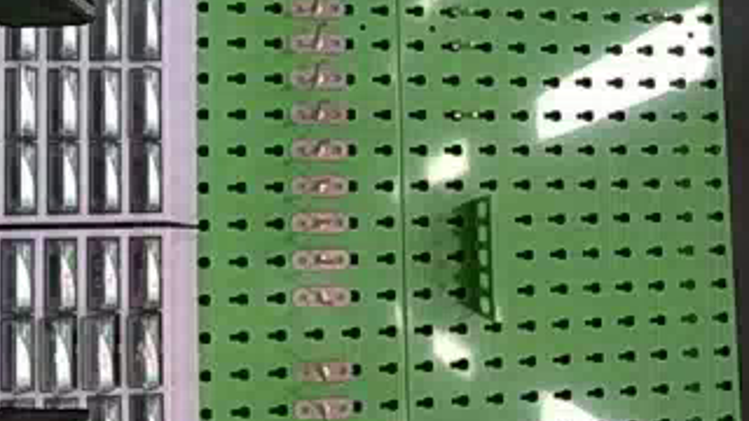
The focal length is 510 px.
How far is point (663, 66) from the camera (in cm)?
74.3
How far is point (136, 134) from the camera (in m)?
0.524
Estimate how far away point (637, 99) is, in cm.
73.8
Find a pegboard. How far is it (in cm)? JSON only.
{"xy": [513, 59], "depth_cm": 72.3}
